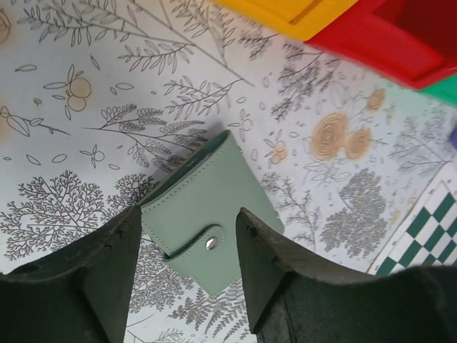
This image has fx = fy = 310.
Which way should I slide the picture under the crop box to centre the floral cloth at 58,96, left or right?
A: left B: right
B
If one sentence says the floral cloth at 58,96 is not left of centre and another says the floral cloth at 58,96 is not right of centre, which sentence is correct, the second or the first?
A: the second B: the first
A
